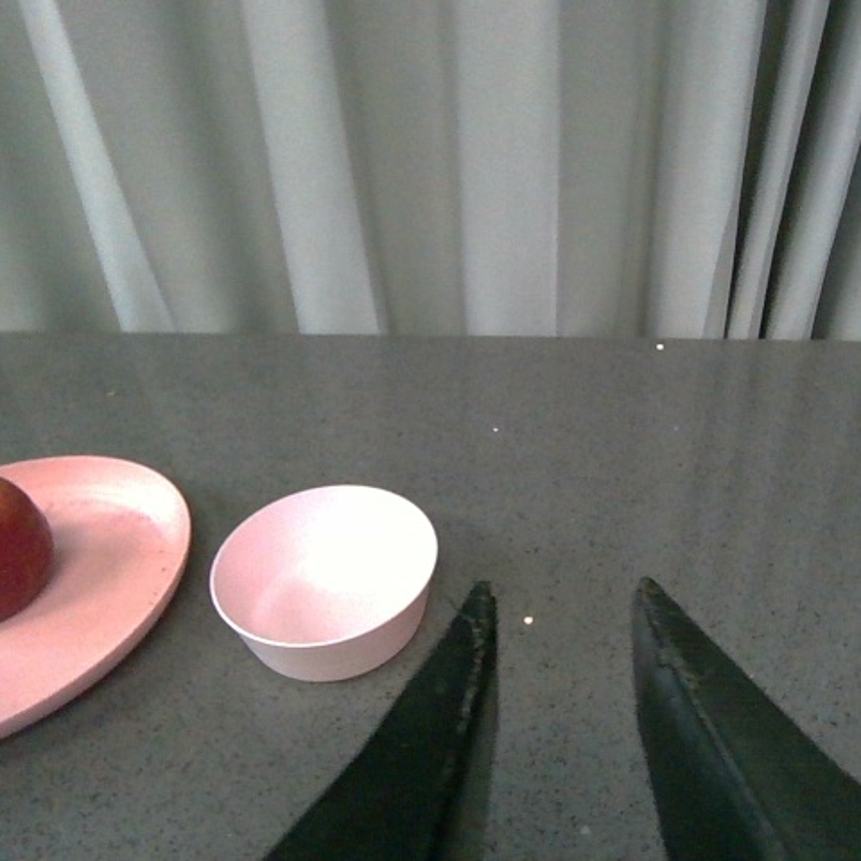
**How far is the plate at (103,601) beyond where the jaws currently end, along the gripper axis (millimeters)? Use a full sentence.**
Looking down the gripper's axis, the fingertips are behind the plate at (103,601) by 234 millimeters.

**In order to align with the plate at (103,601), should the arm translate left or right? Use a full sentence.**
To reach the plate at (103,601), the hand has to go left.

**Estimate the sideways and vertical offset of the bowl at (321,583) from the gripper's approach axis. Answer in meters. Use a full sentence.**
It's 0.119 meters to the left and 0.219 meters down in the gripper's frame.

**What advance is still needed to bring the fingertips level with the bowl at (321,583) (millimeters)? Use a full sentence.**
Only counting the approach direction, the bowl at (321,583) is forward of the fingertip plane by 250 millimeters.

